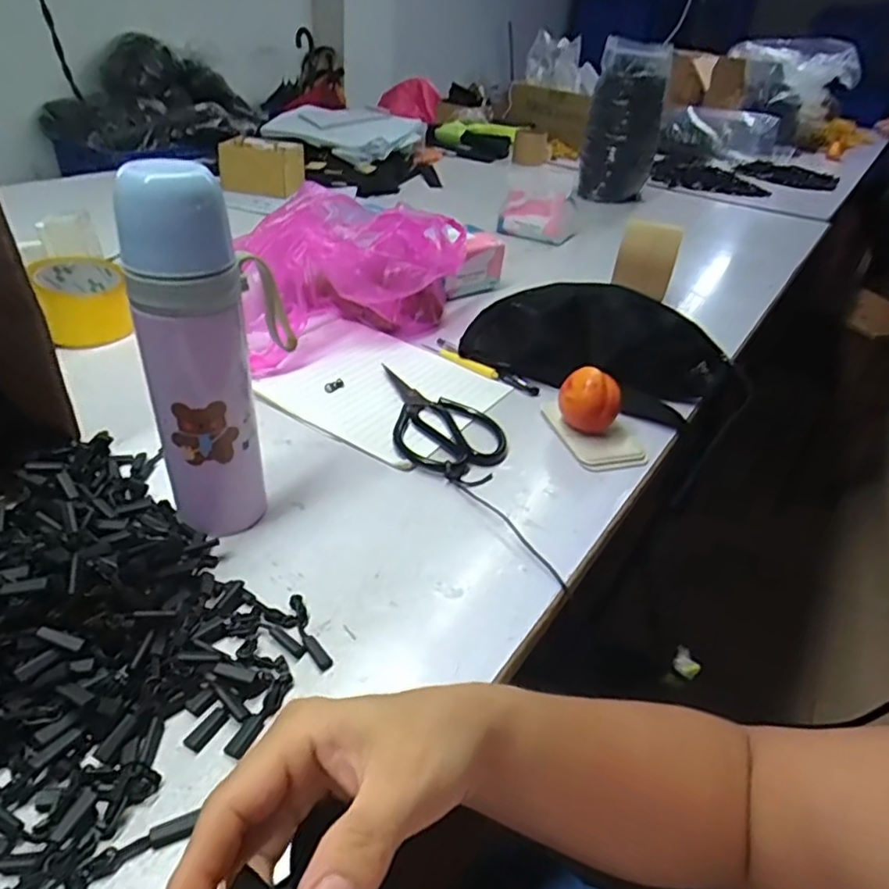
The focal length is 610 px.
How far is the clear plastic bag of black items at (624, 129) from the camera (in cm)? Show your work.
Endpoints: (640, 42), (608, 203)
Actual span ~ 34.9 cm
Span in pixels = sqrt((640 - 608)**2 + (203 - 42)**2) = 164 px
Depth = focal length * actual span / span in pixels = 610 * 34.9 / 164 = 129.8 cm
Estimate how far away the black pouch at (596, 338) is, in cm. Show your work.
Endpoints: (487, 306), (720, 388)
Actual span ~ 26.3 cm
Span in pixels = sqrt((720 - 487)**2 + (388 - 306)**2) = 247 px
Depth = focal length * actual span / span in pixels = 610 * 26.3 / 247 = 65.0 cm
